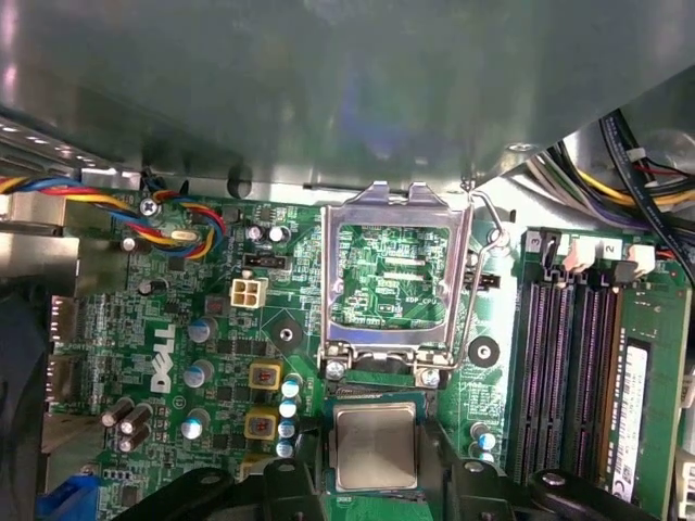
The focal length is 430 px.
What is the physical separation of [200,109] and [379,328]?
0.333ft

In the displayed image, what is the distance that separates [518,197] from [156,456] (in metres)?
0.173

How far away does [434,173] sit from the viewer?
0.426 feet

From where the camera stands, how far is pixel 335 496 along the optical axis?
6.33 inches

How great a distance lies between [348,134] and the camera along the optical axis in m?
0.097

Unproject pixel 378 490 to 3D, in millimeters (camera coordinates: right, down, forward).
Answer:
(11, 82, 155)

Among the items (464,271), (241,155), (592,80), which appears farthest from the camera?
(464,271)

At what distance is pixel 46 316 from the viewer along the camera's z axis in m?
0.109

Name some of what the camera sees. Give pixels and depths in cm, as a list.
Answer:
- cpu [377,448]: 15.3 cm

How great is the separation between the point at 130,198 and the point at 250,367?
0.259ft

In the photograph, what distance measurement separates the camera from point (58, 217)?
13.5 centimetres

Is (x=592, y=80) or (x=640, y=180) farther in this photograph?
(x=640, y=180)

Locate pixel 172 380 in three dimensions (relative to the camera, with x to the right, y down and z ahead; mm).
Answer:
(-67, 44, 162)

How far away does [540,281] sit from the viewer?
158 millimetres

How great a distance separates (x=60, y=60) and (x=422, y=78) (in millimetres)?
58

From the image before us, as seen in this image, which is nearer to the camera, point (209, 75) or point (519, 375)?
point (209, 75)

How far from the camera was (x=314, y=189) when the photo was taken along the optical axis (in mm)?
170

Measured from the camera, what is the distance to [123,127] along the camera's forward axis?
4.17 inches
